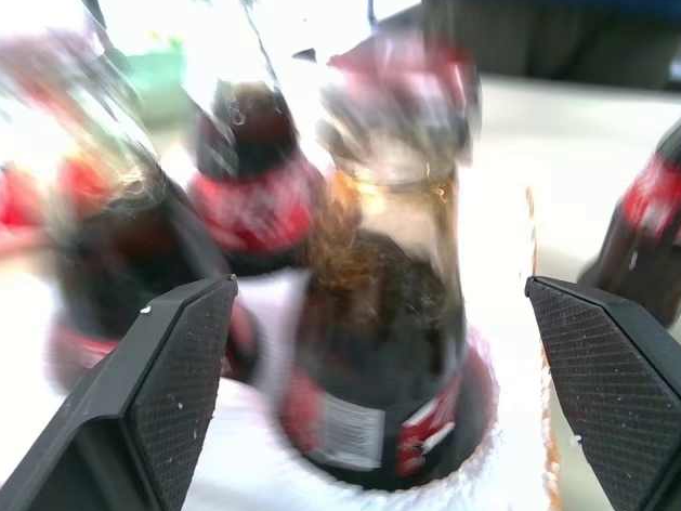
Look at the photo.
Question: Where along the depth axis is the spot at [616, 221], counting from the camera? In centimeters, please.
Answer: 23.7 cm

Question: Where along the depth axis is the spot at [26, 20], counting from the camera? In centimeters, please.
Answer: 9.8 cm

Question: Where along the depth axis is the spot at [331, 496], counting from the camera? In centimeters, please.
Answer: 11.9 cm

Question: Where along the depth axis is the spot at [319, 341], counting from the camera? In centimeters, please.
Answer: 11.7 cm

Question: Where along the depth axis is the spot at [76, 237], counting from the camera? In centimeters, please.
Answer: 12.0 cm

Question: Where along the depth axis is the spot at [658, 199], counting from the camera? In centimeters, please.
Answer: 21.3 cm

